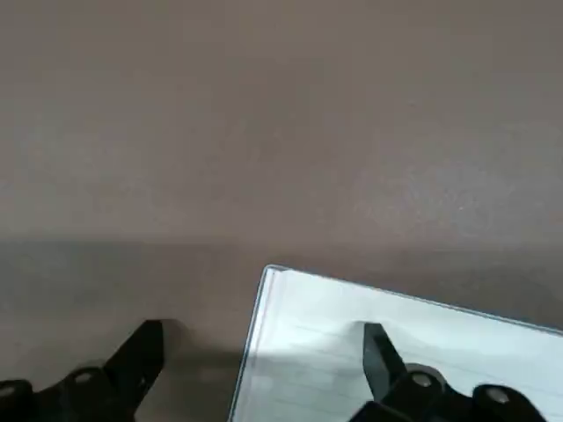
distance camera pixel [478, 210]
A: 152 mm
B: 26 mm
C: 85 mm
D: 47 mm
=> A
If I'm looking through this camera, how far away is pixel [64, 182]?
A: 75 mm
B: 151 mm
=> B
Tell me how far into the scene pixel [222, 43] sits, measured from the camera.
A: 155 mm
B: 100 mm
C: 42 mm
D: 65 mm
=> A
Looking at this photo, what's the depth of pixel [130, 302]?
A: 149 mm
B: 101 mm
=> A
depth of pixel [125, 254]
A: 92 mm
B: 56 mm
C: 244 mm
D: 150 mm
=> D
How far off is pixel [332, 207] from whoever took this picture?
A: 84 mm
B: 151 mm
=> B
